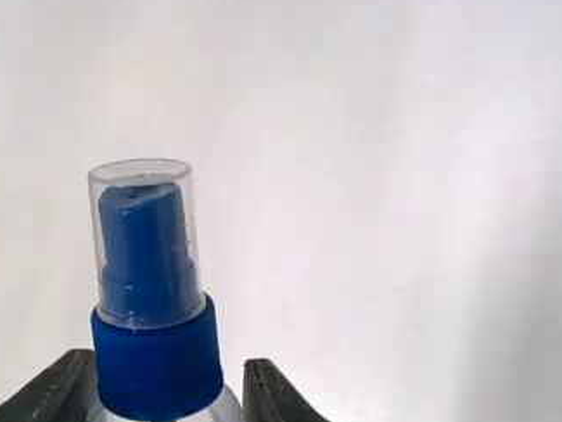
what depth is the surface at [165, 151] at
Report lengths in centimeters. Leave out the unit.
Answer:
44.6
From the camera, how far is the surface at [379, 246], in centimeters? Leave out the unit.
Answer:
38.6
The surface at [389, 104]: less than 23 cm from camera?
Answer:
no
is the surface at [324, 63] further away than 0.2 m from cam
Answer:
yes
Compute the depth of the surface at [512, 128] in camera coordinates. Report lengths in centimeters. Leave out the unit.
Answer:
38.5
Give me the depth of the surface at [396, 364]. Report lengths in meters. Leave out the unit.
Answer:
0.363
